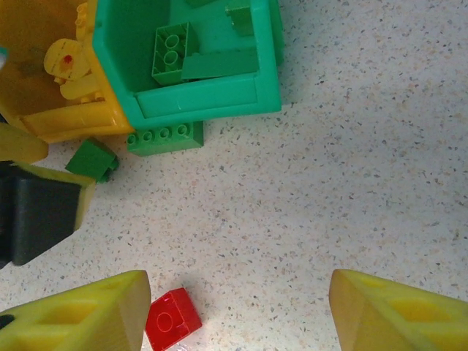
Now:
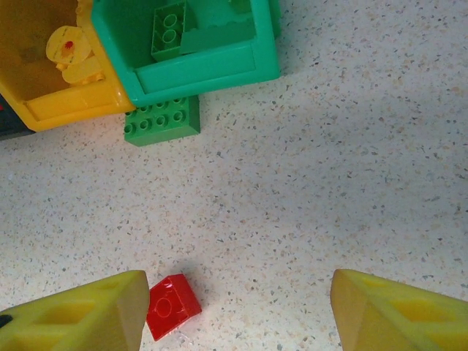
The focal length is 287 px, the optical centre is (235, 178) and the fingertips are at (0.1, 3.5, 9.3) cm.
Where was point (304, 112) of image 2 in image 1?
[308, 130]
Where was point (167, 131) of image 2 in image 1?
[170, 144]
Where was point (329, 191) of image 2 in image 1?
[331, 211]
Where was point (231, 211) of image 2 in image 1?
[233, 227]
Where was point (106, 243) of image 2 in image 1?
[106, 253]
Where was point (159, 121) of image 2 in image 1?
[163, 133]
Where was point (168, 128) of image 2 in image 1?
[172, 140]
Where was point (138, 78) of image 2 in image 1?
[138, 103]
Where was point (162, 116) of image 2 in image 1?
[166, 130]
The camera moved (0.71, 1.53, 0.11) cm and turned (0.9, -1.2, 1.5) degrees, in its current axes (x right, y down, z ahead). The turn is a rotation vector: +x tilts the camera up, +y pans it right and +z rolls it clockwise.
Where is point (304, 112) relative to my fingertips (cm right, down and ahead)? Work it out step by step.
Same point in image 1: (308, 130)
Lens distortion: small
Without the rotation = (308, 130) rotated by (-0.9, 1.2, -1.5) degrees = (313, 132)
Disparity in y = 132 − 112 = 20 px
Pixels from centre = 132 − 178 = -46 px
Depth = (focal length × move down − pixels from centre × move ahead) / disparity = (287 × 1.53 − (-46) × 0.11) / 20 = (439.11 − (-5.06)) / 20 = 444.17 / 20 = 22.2 cm
Right of the camera = (x − centre x) × depth / focal length = (304 − 235) × 22.2 / 287 = 5.3 cm
Down from the camera = (y − centre y) × depth / focal length = (112 − 178) × 22.2 / 287 = -5.1 cm
Offset = (right, down, depth) − fingertips = (5.3, -5.1, 22.2) − (0.1, 3.5, 9.3) = (5.2, -8.6, 12.9) cm
If I closed now, would that point be between the fingertips? no
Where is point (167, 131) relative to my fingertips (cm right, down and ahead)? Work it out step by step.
Same point in image 1: (170, 144)
Lens distortion: small
Without the rotation = (170, 144) rotated by (-0.9, 1.2, -1.5) degrees = (176, 150)
Disparity in y = 150 − 131 = 19 px
Pixels from centre = 150 − 178 = -28 px
Depth = (focal length × move down − pixels from centre × move ahead) / disparity = (287 × 1.53 − (-28) × 0.11) / 19 = (439.11 − (-3.08)) / 19 = 442.19 / 19 = 23.3 cm
Right of the camera = (x − centre x) × depth / focal length = (167 − 235) × 23.3 / 287 = -5.5 cm
Down from the camera = (y − centre y) × depth / focal length = (131 − 178) × 23.3 / 287 = -3.8 cm
Offset = (right, down, depth) − fingertips = (-5.5, -3.8, 23.3) − (0.1, 3.5, 9.3) = (-5.6, -7.3, 14.0) cm
If I closed now, would that point be between the fingertips? no
